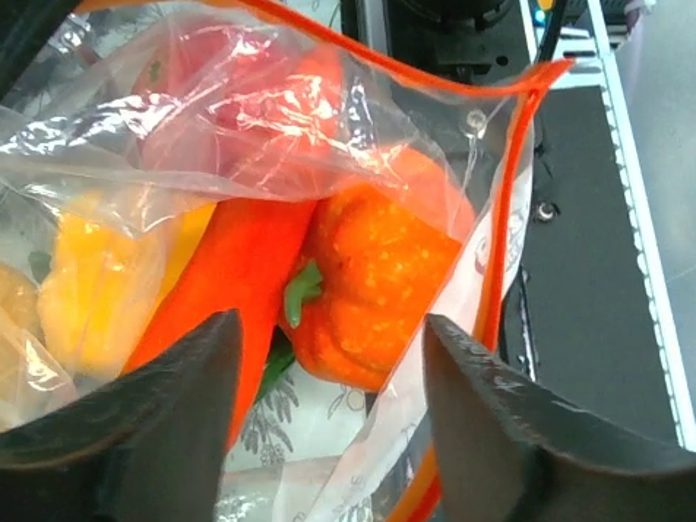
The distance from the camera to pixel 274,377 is 11in.
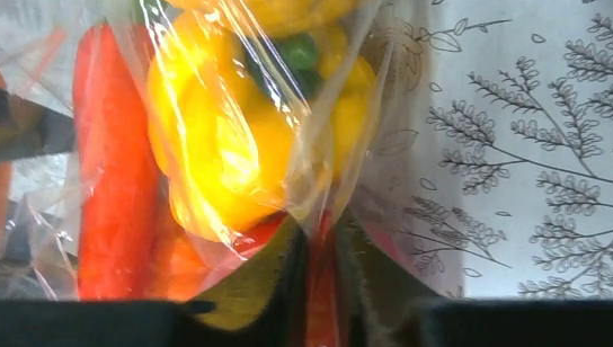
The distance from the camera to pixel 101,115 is 7in.
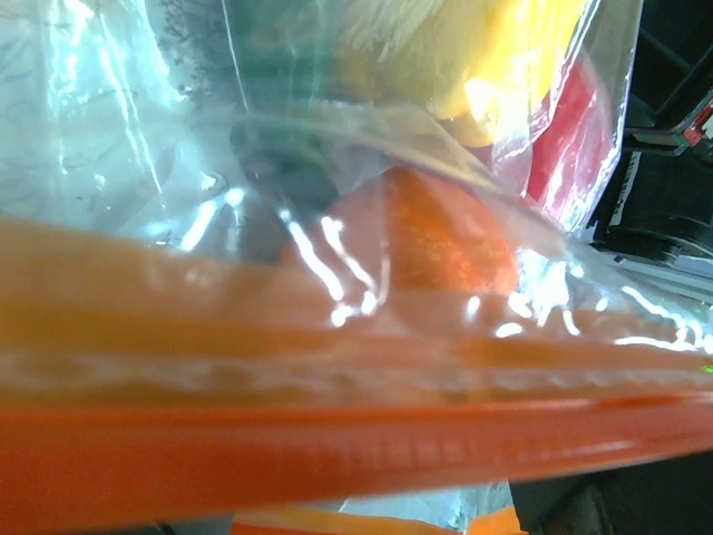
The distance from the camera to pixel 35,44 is 3in.
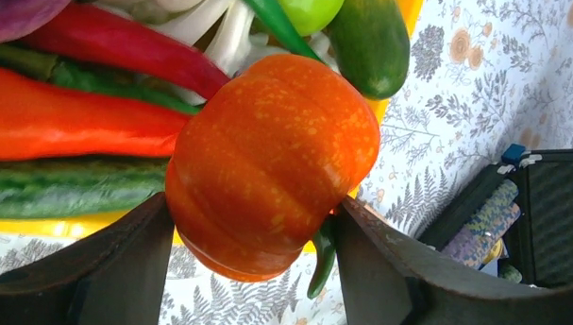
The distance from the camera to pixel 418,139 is 20in.
